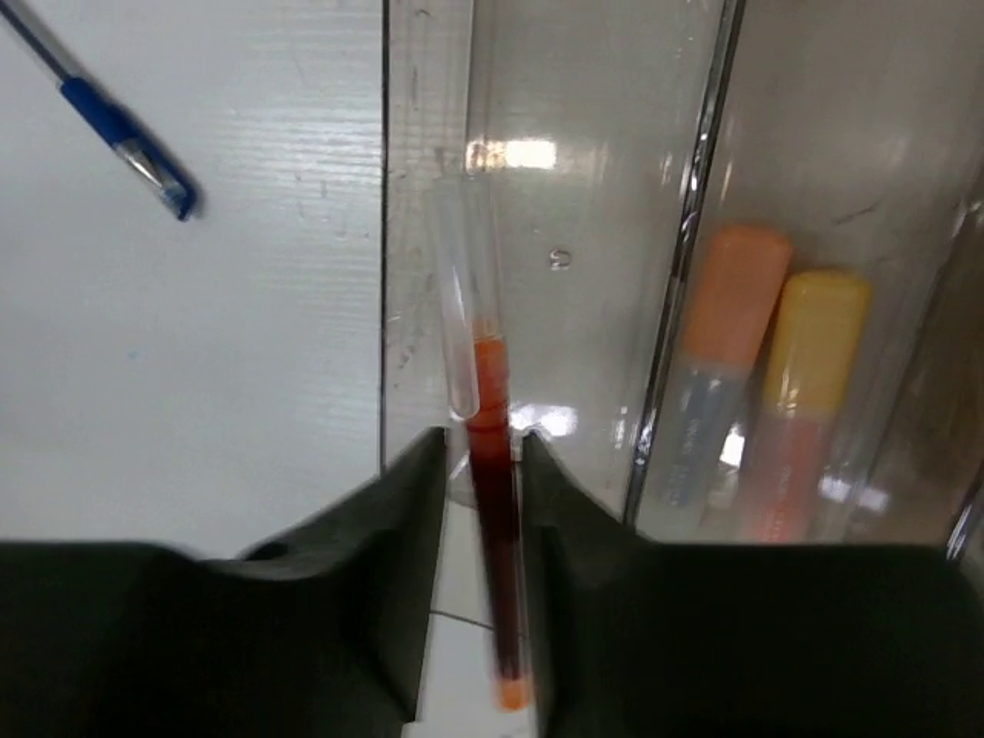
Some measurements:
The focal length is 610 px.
Prompt: Would the gripper have to move left or right to meet the orange marker near <723, 354>?
Response: right

Prompt: What's the fingertip-to-target distance if the target is the thin red pen near <492, 462> in cm? Just the number.
Response: 0.7

Prompt: How far is the yellow-pink marker near <803, 385> in front of your fingers, counting only the gripper's forward direction in cm? Just the number.
Response: 3.4

Prompt: What's the forward offset of the orange marker near <723, 354> from the fingertips along the tool axis in cm? Just the number.
Response: 4.4

